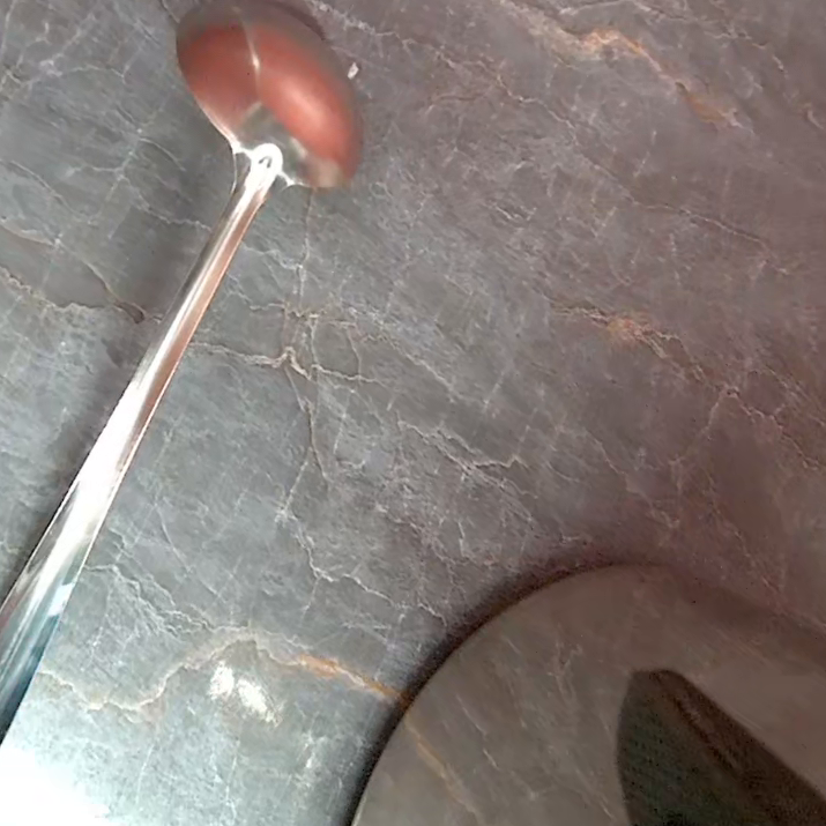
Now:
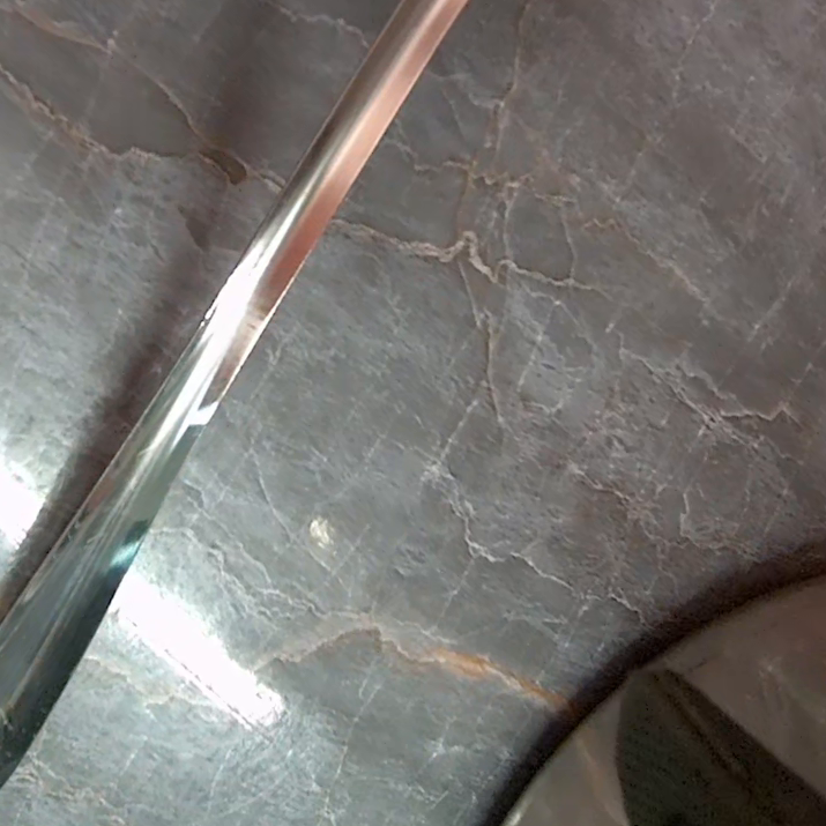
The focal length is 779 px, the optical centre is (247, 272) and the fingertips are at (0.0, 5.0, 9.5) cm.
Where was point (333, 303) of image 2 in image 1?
[205, 398]
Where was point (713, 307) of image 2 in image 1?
[455, 390]
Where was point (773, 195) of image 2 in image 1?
[481, 315]
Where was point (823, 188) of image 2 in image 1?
[512, 310]
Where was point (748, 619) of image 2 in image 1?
[520, 618]
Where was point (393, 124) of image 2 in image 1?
[224, 285]
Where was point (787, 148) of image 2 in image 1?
[484, 285]
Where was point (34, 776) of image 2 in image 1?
[0, 777]
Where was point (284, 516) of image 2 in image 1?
[181, 553]
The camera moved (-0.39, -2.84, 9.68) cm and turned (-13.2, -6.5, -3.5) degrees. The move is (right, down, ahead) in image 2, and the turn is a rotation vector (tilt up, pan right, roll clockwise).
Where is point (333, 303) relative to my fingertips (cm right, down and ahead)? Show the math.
Match in image 1: (205, 398)
Lens distortion: small, but non-square pixels can throw off triangulation
Estimated depth ~ 17.7 cm
Right of the camera = (x - centre x) * depth / focal length = (333 - 247) * 17.7 / 779 = 2.0 cm
Down from the camera = (y - centre y) * depth / focal length = (303 - 272) * 17.7 / 779 = 0.7 cm
Offset = (right, down, depth) - fingertips = (2.0, 0.7, 17.7) - (0.0, 5.0, 9.5) = (2.0, -4.3, 8.2) cm
Between the fingers? no
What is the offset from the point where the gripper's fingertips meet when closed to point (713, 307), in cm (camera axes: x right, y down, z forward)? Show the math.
Match in image 1: (455, 390)
Lens distortion: small
Corrected for the turn = (455, 390) rotated by (13.2, 6.5, 3.5) degrees = (548, 226)
Disparity in x = 548 - 713 = -165 px
Pixels from centre = 548 - 247 = 301 px
Depth = (focal length * move right - pixels from centre * move ahead) / disparity = (779 * (-0.39) - 301 * 9.68) / (-165) = (-303.81 - 2913.68) / (-165) = -3217.49 / (-165) = 19.5 cm
Right of the camera = (x - centre x) * depth / focal length = (713 - 247) * 19.5 / 779 = 11.7 cm
Down from the camera = (y - centre y) * depth / focal length = (307 - 272) * 19.5 / 779 = 0.9 cm
Offset = (right, down, depth) - fingertips = (11.7, 0.9, 19.5) - (0.0, 5.0, 9.5) = (11.7, -4.1, 10.0) cm
Between the fingers? no
